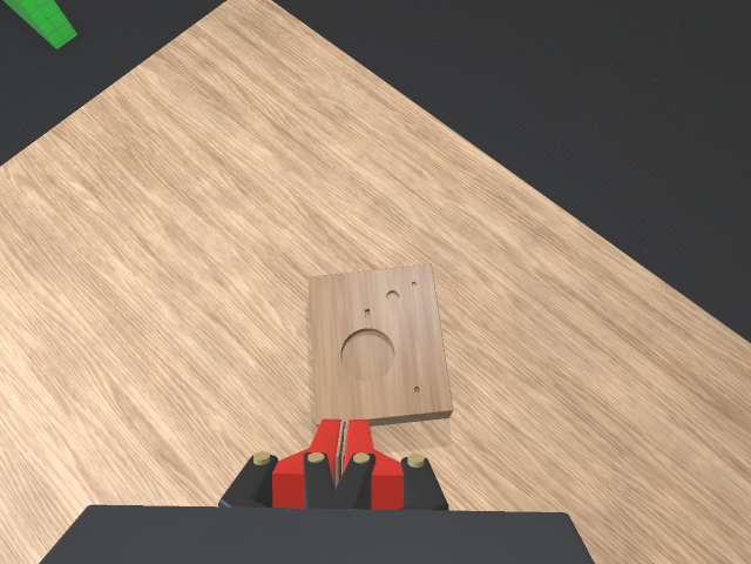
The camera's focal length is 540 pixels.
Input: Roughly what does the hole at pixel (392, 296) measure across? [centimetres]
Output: 1.2 centimetres
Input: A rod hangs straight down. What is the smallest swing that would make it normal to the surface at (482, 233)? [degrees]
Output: 0 deg
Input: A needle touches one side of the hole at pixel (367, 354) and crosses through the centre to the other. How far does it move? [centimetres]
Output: 4.8 centimetres
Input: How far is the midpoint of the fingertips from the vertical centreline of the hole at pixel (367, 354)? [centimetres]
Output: 10.4 centimetres
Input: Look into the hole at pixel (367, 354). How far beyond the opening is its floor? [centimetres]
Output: 0.9 centimetres
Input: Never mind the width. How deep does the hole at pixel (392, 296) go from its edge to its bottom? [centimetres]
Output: 0.5 centimetres
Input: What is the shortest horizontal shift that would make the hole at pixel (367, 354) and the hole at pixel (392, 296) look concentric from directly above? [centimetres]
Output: 5.8 centimetres
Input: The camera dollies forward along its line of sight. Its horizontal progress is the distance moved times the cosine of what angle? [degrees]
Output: 68 deg
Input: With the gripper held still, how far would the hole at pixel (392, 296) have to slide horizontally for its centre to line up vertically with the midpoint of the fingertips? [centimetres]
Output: 15.8 centimetres
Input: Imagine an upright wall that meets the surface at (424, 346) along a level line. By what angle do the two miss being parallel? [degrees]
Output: 90 deg
